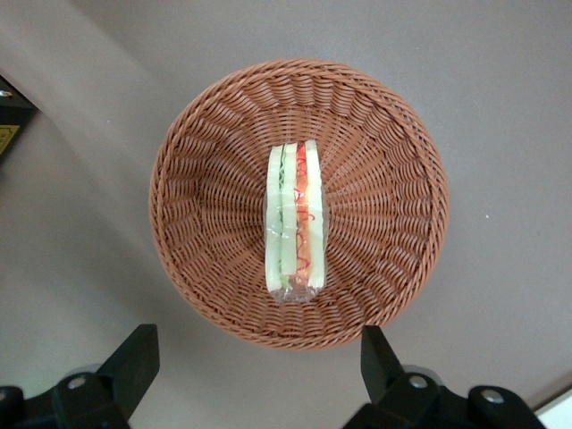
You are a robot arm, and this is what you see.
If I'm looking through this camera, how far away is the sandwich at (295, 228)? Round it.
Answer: 29cm
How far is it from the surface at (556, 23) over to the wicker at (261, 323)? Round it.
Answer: 42cm
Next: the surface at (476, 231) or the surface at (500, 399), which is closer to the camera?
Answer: the surface at (500, 399)
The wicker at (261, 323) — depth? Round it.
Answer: 38cm
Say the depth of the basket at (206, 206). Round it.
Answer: 39cm
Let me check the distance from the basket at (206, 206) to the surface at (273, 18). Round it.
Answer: 21cm
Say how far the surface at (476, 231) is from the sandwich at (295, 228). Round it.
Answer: 22cm
